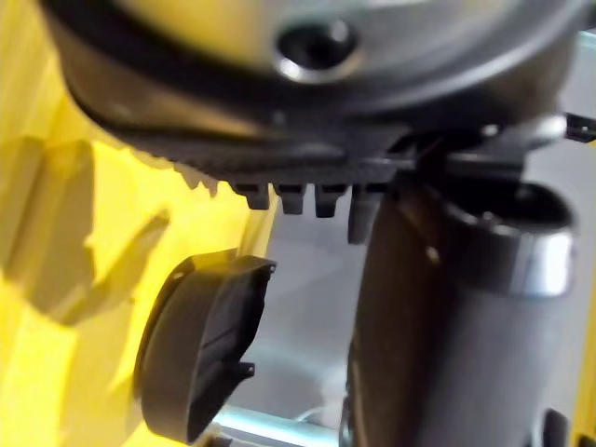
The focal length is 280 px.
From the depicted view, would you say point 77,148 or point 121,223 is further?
point 121,223

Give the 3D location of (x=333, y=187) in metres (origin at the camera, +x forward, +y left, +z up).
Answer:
(0.101, -0.009, 0.018)

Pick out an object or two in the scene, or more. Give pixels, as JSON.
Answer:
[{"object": "housing", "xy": [200, 359]}]

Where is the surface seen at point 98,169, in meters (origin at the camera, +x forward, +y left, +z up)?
(0.130, 0.098, 0.032)

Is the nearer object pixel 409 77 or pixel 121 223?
pixel 409 77

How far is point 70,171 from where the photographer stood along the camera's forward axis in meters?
0.12

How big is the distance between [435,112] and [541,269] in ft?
0.10

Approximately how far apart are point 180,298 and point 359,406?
0.603ft

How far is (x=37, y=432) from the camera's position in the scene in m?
0.13

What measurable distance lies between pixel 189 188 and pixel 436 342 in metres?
0.21

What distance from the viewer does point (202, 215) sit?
9.72 inches

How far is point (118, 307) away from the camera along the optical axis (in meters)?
0.17

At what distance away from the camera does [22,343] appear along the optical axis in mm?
111

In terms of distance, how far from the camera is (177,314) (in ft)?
0.69

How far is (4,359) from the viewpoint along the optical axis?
0.339 ft

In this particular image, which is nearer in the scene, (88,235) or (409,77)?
(409,77)

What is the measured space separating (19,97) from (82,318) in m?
0.10

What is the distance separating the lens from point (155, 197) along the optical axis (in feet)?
0.59
